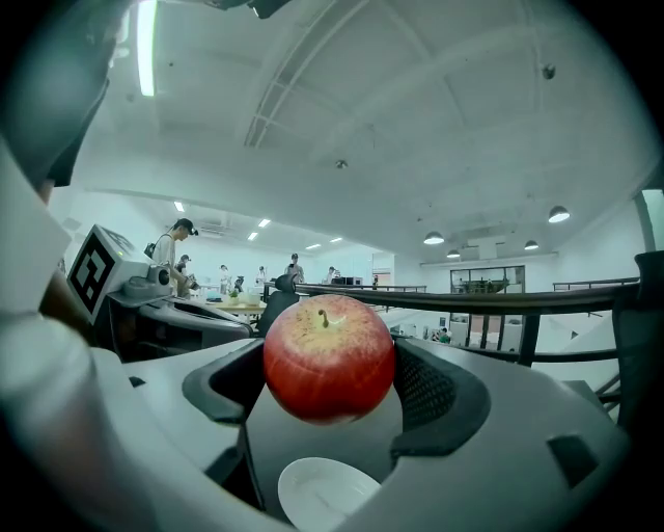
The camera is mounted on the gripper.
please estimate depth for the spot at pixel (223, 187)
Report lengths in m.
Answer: Looks like 2.22 m.
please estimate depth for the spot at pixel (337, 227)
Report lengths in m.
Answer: Looks like 3.69 m.
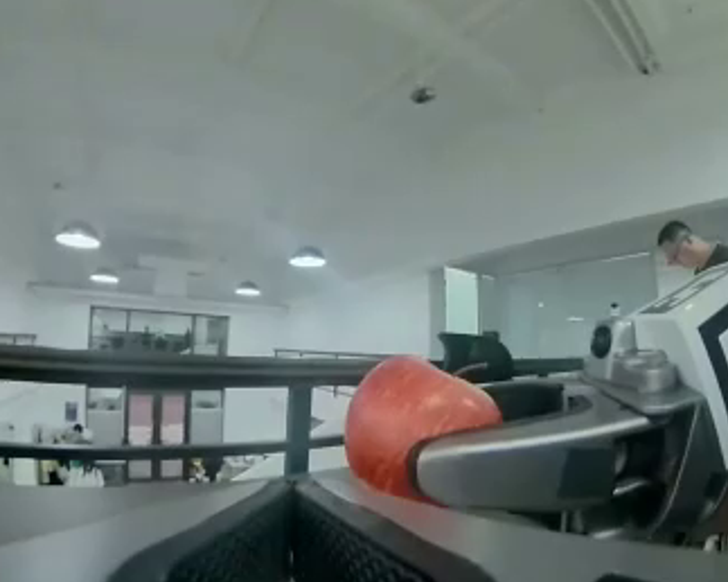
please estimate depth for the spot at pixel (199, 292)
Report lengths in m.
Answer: Looks like 5.59 m.
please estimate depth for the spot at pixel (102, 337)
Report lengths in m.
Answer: Looks like 4.95 m.
